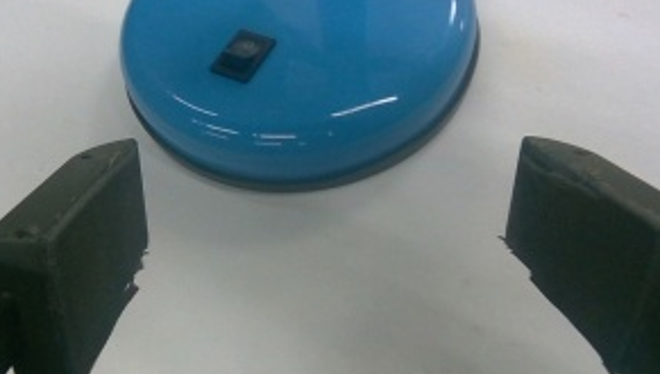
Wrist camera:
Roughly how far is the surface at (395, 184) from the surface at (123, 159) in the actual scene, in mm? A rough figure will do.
~105 millimetres.
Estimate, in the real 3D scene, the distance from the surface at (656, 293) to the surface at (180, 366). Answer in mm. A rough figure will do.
~123 millimetres.
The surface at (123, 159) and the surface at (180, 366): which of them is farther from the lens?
The surface at (180, 366).
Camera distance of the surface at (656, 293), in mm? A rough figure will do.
~73 millimetres.
